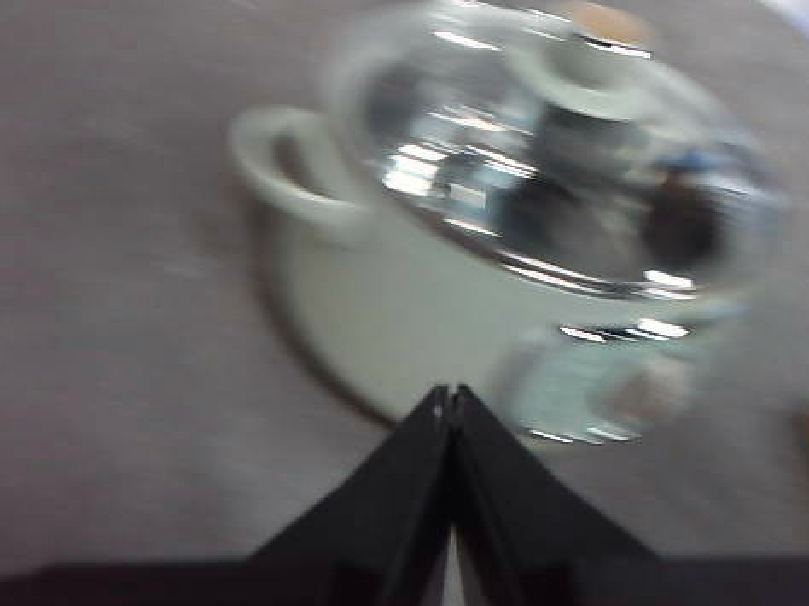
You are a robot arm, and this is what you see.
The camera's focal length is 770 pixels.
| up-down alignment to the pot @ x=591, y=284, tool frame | Down 4.6 cm. |
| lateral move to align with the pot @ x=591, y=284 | Right 5.6 cm. |
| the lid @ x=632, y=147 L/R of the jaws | Right. |
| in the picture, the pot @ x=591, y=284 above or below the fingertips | Above. |
